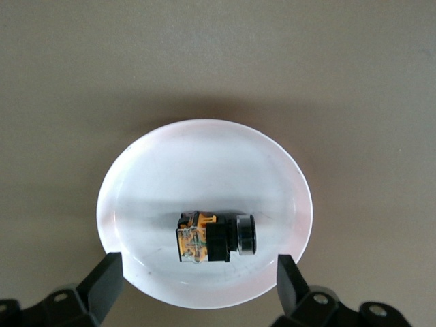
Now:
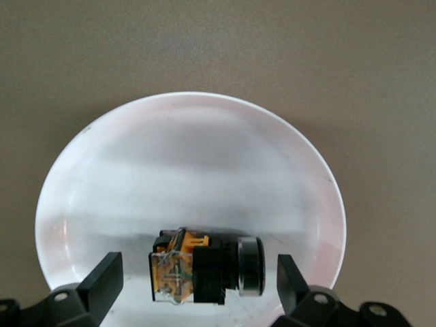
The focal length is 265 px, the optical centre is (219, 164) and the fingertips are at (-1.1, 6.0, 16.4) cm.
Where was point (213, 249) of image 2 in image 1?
[220, 224]
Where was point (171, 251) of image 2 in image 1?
[190, 227]
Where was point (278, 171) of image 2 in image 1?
[263, 167]
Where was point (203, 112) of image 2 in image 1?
[207, 130]
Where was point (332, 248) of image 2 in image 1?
[303, 220]
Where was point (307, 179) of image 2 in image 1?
[284, 172]
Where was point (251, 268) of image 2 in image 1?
[246, 236]
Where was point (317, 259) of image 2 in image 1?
[294, 228]
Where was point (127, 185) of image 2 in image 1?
[156, 182]
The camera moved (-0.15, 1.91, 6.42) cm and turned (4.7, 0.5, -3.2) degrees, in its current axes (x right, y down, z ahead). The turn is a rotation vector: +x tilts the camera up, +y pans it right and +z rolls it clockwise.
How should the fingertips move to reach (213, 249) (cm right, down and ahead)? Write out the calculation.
Match in image 1: (220, 224)
Lens distortion: small
With the camera's turn undone = (220, 224) rotated by (-4.7, -0.5, 3.2) degrees = (214, 247)
Disparity in y = 247 - 249 = -2 px, too small to triangulate
Depth ~ 15.4 cm
Right of the camera = (x - centre x) * depth / focal length = (213 - 219) * 15.4 / 265 = -0.3 cm
Down from the camera = (y - centre y) * depth / focal length = (249 - 164) * 15.4 / 265 = 4.9 cm
Offset = (right, down, depth) - fingertips = (-0.3, 4.9, 15.4) - (-1.1, 6.0, 16.4) = (0.8, -1.1, -1.0) cm
Between the fingers? maybe
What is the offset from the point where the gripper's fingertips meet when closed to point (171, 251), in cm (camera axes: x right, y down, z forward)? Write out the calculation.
Match in image 1: (190, 227)
Lens distortion: small
With the camera's turn undone = (190, 227) rotated by (-4.7, -0.5, 3.2) degrees = (183, 249)
Disparity in x = 183 - 171 = 12 px
Pixels from centre = 183 - 219 = -36 px
Depth = (focal length * move right - pixels from centre * move ahead) / disparity = (265 * (-0.15) - (-36) * 6.42) / 12 = (-39.75 - (-231.12)) / 12 = 191.37 / 12 = 15.9 cm
Right of the camera = (x - centre x) * depth / focal length = (171 - 219) * 15.9 / 265 = -2.9 cm
Down from the camera = (y - centre y) * depth / focal length = (251 - 164) * 15.9 / 265 = 5.2 cm
Offset = (right, down, depth) - fingertips = (-2.9, 5.2, 15.9) - (-1.1, 6.0, 16.4) = (-1.8, -0.8, -0.5) cm
Between the fingers? yes
